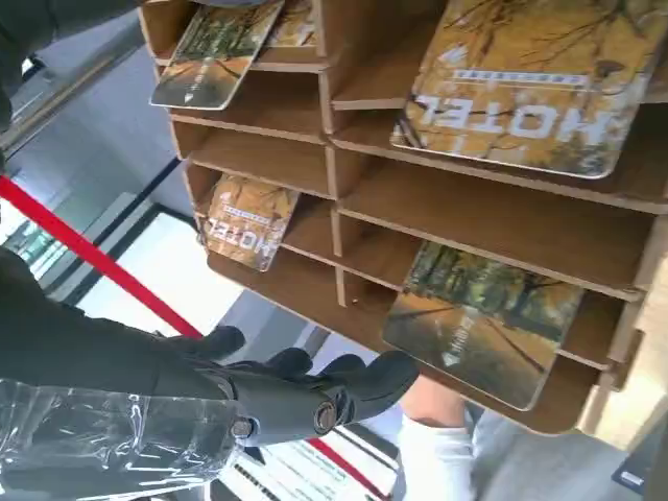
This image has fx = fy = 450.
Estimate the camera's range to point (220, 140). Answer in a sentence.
The estimated depth of point (220, 140) from the camera is 8.5 inches.
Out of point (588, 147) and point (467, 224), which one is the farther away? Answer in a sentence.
Of point (588, 147) and point (467, 224), the more distant from the viewpoint is point (467, 224).
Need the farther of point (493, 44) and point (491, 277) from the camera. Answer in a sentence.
Ranking point (493, 44) and point (491, 277) by depth, the farther comes out as point (491, 277).
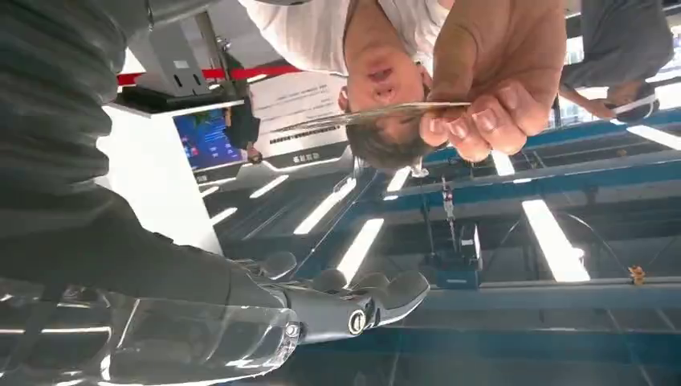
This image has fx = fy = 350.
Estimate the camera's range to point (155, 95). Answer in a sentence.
The estimated depth of point (155, 95) from the camera is 48.8 inches.
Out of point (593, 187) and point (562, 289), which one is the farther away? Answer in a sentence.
Of point (593, 187) and point (562, 289), the more distant from the viewpoint is point (593, 187).
